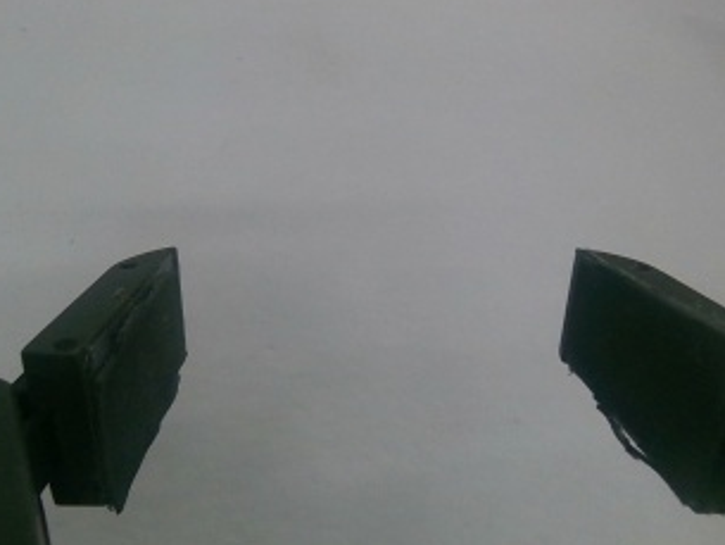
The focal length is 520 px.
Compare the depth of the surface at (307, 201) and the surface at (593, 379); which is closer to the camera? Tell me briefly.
The surface at (593, 379).

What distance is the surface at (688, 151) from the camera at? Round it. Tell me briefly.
The depth is 0.26 meters.

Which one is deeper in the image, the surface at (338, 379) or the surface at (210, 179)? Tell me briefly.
I think the surface at (210, 179).

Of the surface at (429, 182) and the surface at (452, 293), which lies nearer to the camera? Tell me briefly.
The nearer one is the surface at (452, 293).

